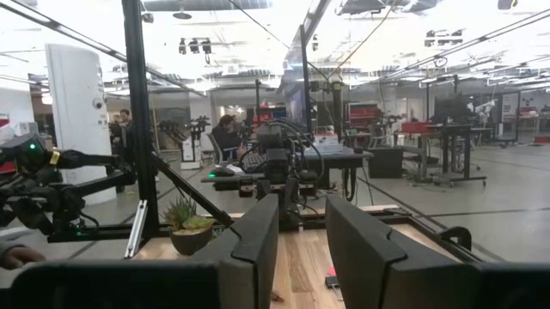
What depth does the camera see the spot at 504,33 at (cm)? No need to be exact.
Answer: 422 centimeters
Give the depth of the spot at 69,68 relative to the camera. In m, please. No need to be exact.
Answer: 3.71 meters
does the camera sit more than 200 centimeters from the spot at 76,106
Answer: yes
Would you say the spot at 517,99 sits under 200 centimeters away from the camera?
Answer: no
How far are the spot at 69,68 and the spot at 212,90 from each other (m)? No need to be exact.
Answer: 1.98 meters
